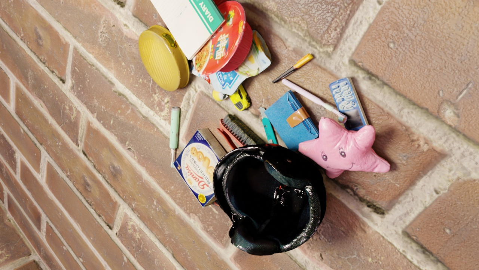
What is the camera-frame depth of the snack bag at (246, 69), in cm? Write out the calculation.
Edges: (265, 40), (216, 91)
Actual size parallel to the image plane ≈ 18.1 cm
Apparent size = √((265 − 216)² + (91 − 40)²) = 71 px
Focal length ≈ 340 px
Distance = focal length × actual size ÷ apparent size = 340 × 18.1 ÷ 71 = 86.7 cm
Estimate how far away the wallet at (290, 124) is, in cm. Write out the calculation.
Edges: (282, 95), (312, 139)
Actual size parallel to the image plane ≈ 13.2 cm
Apparent size = √((312 − 282)² + (139 − 95)²) = 53 px
Distance = focal length × actual size ÷ apparent size = 340 × 13.2 ÷ 53 = 84.7 cm
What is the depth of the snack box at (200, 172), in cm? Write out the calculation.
Edges: (181, 151), (215, 200)
Actual size parallel to the image plane ≈ 18.3 cm
Apparent size = √((215 − 181)² + (200 − 151)²) = 60 px
Distance = focal length × actual size ÷ apparent size = 340 × 18.3 ÷ 60 = 103.7 cm
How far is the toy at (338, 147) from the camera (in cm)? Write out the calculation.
Edges: (299, 144), (389, 169)
Actual size parallel to the image plane ≈ 20.9 cm
Apparent size = √((389 − 299)² + (169 − 144)²) = 93 px
Distance = focal length × actual size ÷ apparent size = 340 × 20.9 ÷ 93 = 76.4 cm
